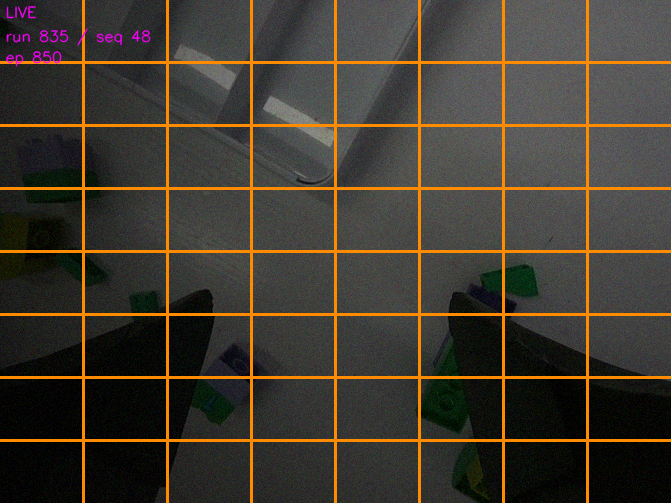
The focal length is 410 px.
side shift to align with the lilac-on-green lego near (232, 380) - 0.07 m left
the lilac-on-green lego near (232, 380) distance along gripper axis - 0.03 m
